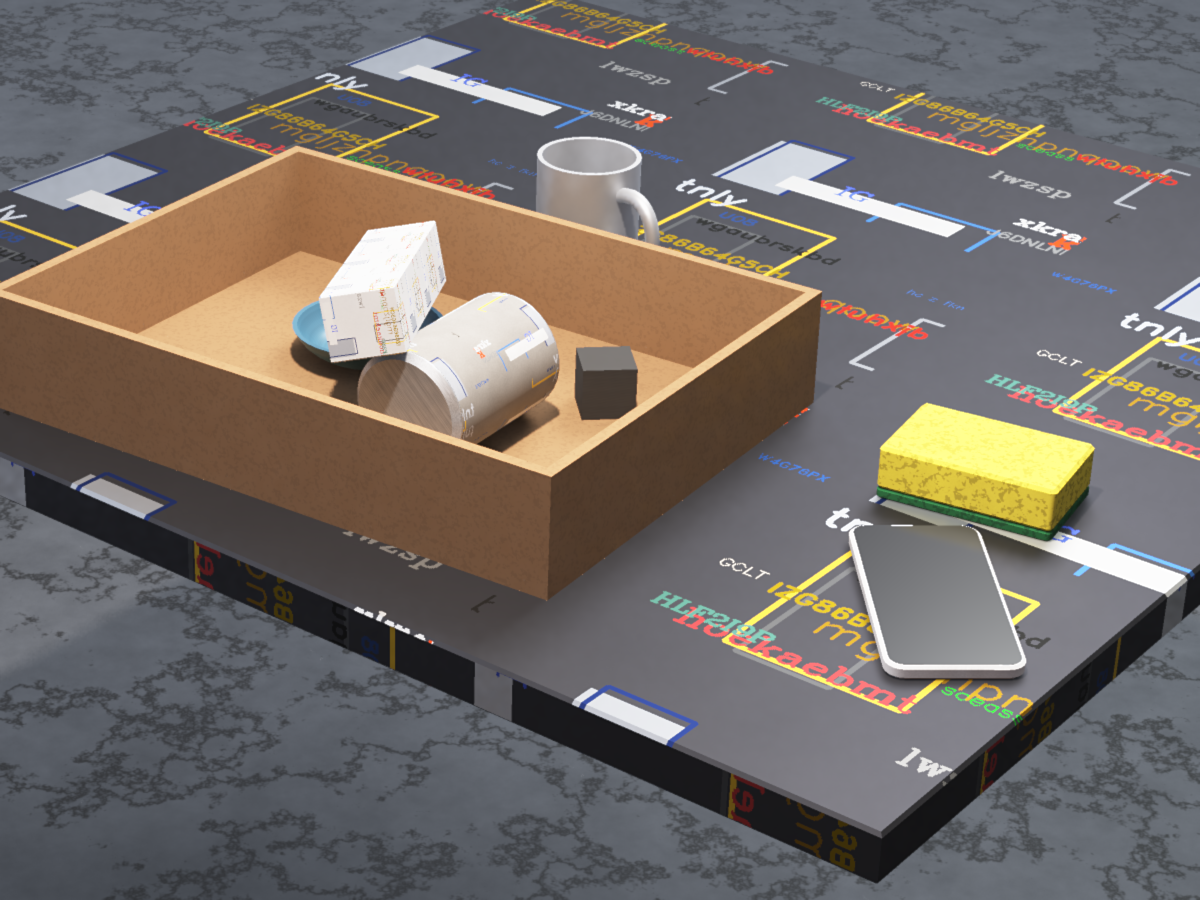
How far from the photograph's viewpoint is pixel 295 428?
1576mm

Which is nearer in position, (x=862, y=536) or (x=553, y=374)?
(x=862, y=536)

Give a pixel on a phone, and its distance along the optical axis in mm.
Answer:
(935, 603), 1517 mm

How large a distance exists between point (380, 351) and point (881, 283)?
446 millimetres

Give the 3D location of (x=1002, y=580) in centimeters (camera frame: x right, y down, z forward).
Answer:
(22.1, 7.2, 155.9)

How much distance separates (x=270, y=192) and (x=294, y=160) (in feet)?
0.098

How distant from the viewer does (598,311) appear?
71.07 inches

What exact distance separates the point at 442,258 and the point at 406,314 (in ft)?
0.789

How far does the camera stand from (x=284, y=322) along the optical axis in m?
1.820

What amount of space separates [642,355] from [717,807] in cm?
46.4

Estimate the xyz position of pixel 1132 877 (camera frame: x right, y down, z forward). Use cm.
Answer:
(48.0, 38.5, 255.5)

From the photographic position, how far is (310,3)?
4680 mm

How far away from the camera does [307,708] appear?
2757 mm

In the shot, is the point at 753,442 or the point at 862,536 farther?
the point at 753,442

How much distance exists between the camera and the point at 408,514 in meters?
1.554

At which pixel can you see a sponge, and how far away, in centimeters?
(985,471), 160.4 centimeters

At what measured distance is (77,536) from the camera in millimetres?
3046

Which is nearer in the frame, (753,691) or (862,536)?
(753,691)

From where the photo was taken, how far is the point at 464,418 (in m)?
1.613
